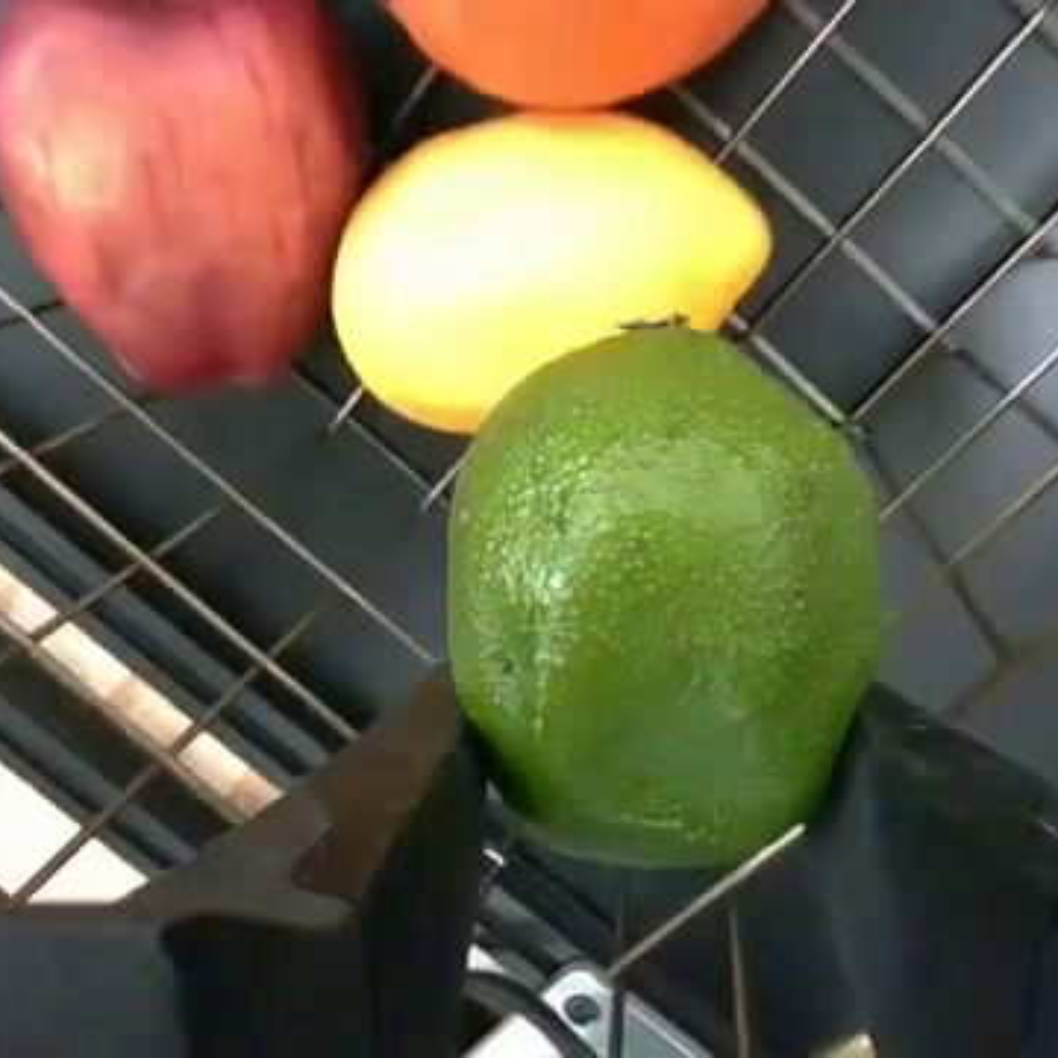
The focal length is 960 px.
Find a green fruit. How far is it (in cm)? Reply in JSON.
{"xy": [662, 603], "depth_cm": 8.1}
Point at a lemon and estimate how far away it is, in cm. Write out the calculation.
Location: (553, 230)
Edges: (339, 333), (717, 171)
Apparent size = sqrt((717 - 339)^2 + (333 - 171)^2) = 411 px
True size: about 7.1 cm
Distance from the camera = focal length * true size / apparent size = 960 * 7.1 / 411 = 16.6 cm
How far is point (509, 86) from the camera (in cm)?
15.1
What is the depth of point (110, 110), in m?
0.148
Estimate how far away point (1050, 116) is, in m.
0.180
